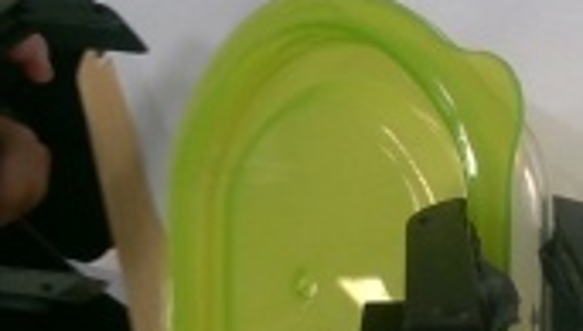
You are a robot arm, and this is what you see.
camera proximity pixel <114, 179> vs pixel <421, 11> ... pixel <421, 11>
